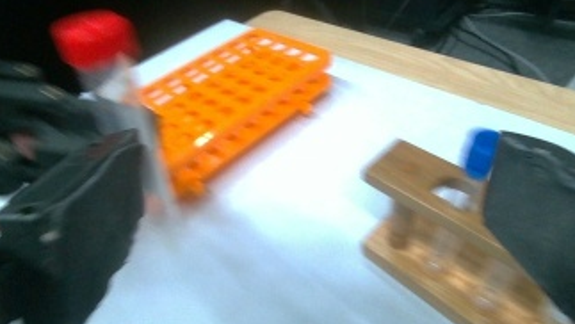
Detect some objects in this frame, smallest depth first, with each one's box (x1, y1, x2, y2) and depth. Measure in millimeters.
- blue-capped plastic tube: [463, 128, 514, 310], 163 mm
- blue-capped plastic tube: [425, 128, 500, 272], 165 mm
- orange test tube rack: [141, 28, 331, 199], 348 mm

